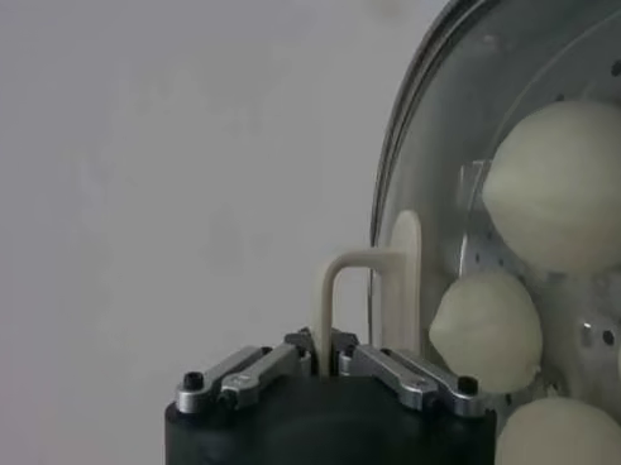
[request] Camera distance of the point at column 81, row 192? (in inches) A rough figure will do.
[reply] The depth is 18 in.
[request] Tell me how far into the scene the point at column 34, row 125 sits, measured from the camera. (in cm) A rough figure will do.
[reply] About 46 cm.
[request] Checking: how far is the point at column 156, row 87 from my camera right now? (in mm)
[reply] The depth is 471 mm.
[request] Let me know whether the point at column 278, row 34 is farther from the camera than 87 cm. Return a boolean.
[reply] False
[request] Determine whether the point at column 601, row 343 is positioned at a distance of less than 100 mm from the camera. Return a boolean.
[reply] False
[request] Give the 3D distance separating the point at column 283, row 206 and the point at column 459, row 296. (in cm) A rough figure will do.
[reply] Straight line: 26 cm.
